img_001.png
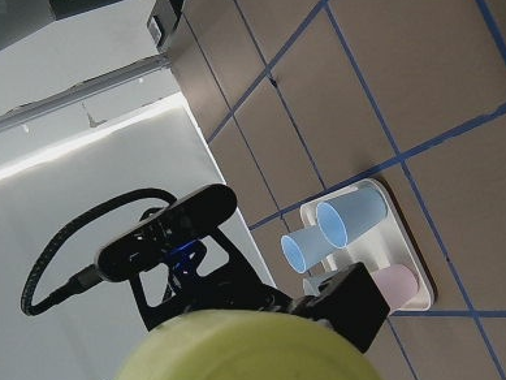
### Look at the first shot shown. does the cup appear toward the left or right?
Right.

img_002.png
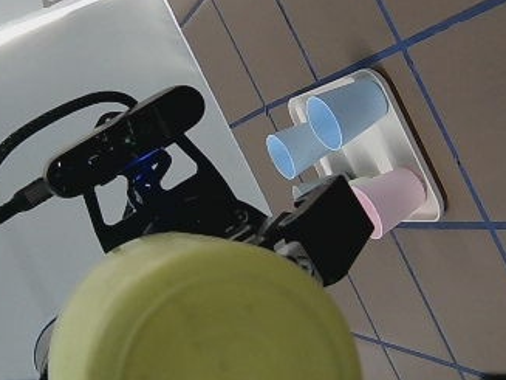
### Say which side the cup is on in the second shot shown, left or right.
Right.

